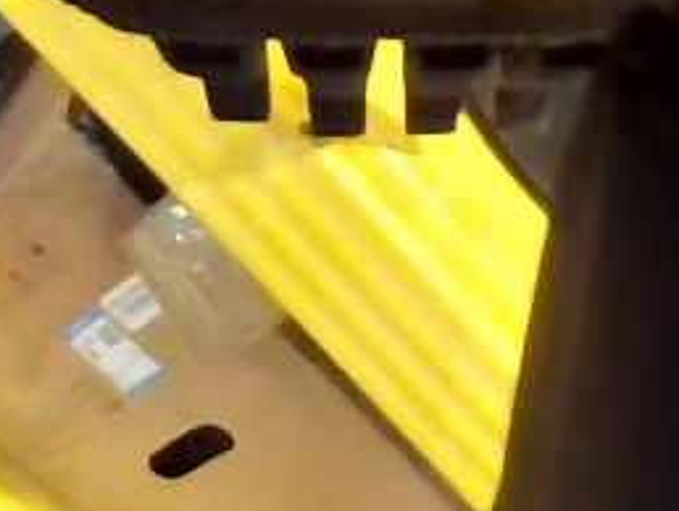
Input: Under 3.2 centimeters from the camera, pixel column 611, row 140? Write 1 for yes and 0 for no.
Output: 0
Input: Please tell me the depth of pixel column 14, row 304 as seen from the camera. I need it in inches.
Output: 21.0 inches
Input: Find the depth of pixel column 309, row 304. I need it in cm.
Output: 21.2 centimeters
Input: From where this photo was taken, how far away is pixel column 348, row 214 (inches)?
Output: 7.5 inches
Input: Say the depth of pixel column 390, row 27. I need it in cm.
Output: 6.9 centimeters
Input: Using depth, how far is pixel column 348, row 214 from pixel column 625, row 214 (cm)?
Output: 13.3 centimeters
